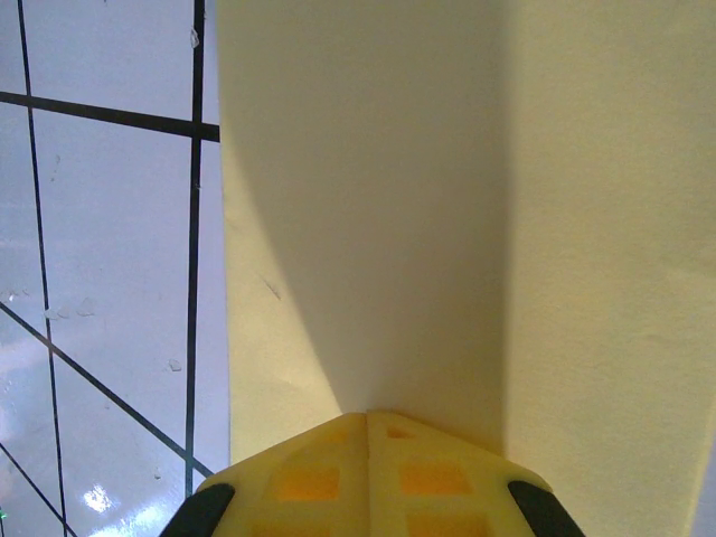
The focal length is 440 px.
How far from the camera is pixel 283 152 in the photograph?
0.311ft

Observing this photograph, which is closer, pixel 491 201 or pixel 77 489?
pixel 491 201

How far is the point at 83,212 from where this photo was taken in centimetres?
15.2

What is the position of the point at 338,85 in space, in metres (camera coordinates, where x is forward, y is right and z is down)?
(0.084, -0.004, -0.036)

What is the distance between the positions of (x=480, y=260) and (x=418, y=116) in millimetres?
27

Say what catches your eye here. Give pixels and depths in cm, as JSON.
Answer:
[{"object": "paper", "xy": [448, 201], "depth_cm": 7.5}]

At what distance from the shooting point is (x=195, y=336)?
126mm

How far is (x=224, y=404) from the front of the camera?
0.124 meters

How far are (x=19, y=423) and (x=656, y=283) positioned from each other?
0.296 meters

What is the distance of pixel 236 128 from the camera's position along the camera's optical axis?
102mm

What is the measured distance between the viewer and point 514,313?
0.237 ft

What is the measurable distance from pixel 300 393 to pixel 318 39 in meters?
0.076

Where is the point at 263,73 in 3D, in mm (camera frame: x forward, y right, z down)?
(94, -20, -43)

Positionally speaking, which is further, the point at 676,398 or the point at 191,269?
the point at 191,269

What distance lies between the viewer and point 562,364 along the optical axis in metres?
0.069

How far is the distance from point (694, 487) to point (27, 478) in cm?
31.0

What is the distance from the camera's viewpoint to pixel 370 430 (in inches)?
3.15

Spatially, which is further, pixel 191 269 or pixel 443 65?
pixel 191 269
